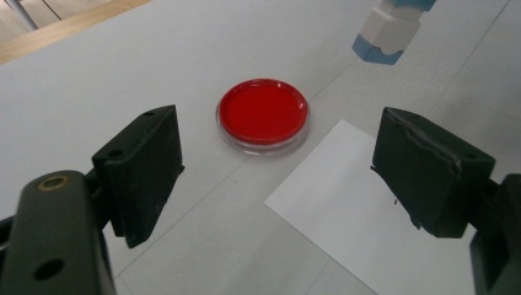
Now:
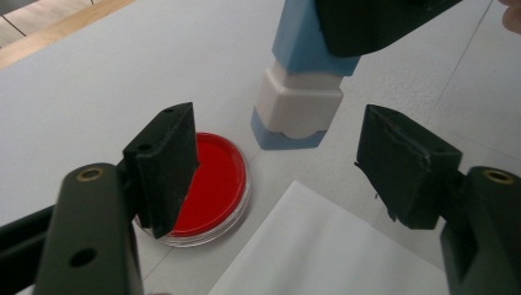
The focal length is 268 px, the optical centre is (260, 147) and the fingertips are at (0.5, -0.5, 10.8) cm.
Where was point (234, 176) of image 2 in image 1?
[296, 110]
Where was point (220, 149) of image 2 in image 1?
[283, 92]
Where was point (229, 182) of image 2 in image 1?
[292, 113]
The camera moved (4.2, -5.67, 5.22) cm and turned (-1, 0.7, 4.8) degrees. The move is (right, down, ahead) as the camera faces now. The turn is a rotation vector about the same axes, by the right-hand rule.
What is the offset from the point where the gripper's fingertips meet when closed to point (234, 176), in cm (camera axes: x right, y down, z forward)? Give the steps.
Match in image 1: (296, 110)
Lens distortion: small
Corrected for the turn = (296, 110) rotated by (1, -0.7, -4.8) degrees = (289, 103)
Parallax in y = 103 - 176 = -73 px
Pixels from centre = 103 - 147 = -44 px
Depth = (focal length · move down - pixels from centre · move ahead) / parallax = (268 · (-5.67) - (-44) · 5.22) / (-73) = (-1519.56 - (-229.68)) / (-73) = -1289.88 / (-73) = 17.7 cm
Right of the camera = (x - centre x) · depth / focal length = (234 - 260) · 17.7 / 268 = -1.7 cm
Down from the camera = (y - centre y) · depth / focal length = (176 - 147) · 17.7 / 268 = 1.9 cm
From the fingertips = (right, down, depth) - fingertips = (-1.7, 1.9, 17.7) - (0.5, -0.5, 10.8) = (-2.2, 2.4, 6.9) cm
Between the fingers? no
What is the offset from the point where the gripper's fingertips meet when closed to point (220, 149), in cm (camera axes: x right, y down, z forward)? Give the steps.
Match in image 1: (283, 92)
Lens distortion: small
Corrected for the turn = (283, 92) rotated by (1, -0.7, -4.8) degrees = (275, 86)
Parallax in y = 86 - 149 = -63 px
Pixels from centre = 86 - 147 = -61 px
Depth = (focal length · move down - pixels from centre · move ahead) / parallax = (268 · (-5.67) - (-61) · 5.22) / (-63) = (-1519.56 - (-318.42)) / (-63) = -1201.14 / (-63) = 19.1 cm
Right of the camera = (x - centre x) · depth / focal length = (220 - 260) · 19.1 / 268 = -2.9 cm
Down from the camera = (y - centre y) · depth / focal length = (149 - 147) · 19.1 / 268 = 0.1 cm
From the fingertips = (right, down, depth) - fingertips = (-2.9, 0.1, 19.1) - (0.5, -0.5, 10.8) = (-3.4, 0.6, 8.3) cm
Between the fingers? no
